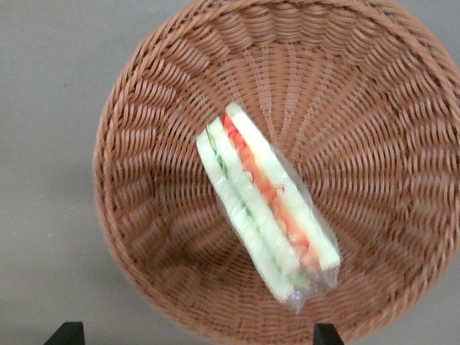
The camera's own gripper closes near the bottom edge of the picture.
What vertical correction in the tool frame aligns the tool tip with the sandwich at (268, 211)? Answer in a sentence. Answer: The TCP, moving up or down in gripper coordinates to center on the sandwich at (268, 211), needs to go 1.3 in up.
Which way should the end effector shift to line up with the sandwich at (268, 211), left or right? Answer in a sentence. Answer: Relative to my fingers, the sandwich at (268, 211) is on my right.
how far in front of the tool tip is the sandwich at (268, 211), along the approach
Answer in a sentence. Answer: Projected onto the approach axis, the distance from the fingertips to the sandwich at (268, 211) comes to 3.9 in.
